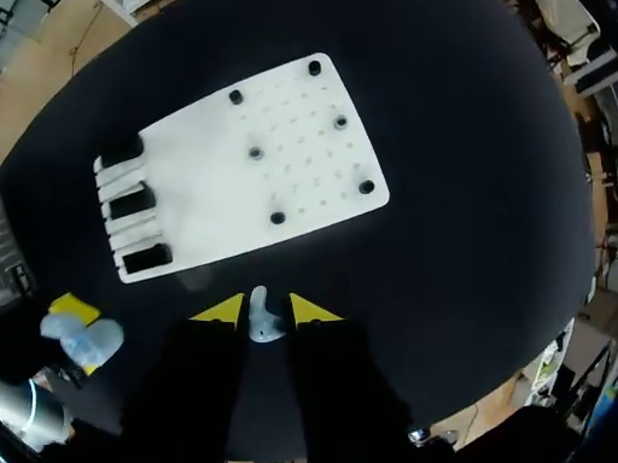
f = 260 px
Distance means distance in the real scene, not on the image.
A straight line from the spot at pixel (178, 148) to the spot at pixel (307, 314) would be 208 mm long.
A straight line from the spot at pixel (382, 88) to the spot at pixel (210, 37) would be 199 mm long.
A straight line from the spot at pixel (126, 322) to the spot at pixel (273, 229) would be 228 mm long.
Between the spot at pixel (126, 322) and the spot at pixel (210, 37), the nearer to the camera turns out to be the spot at pixel (210, 37).
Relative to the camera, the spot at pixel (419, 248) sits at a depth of 229 mm.
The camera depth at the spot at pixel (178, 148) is 217 mm.
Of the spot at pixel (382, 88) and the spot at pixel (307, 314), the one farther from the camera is the spot at pixel (382, 88).
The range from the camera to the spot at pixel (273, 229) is 224 mm.
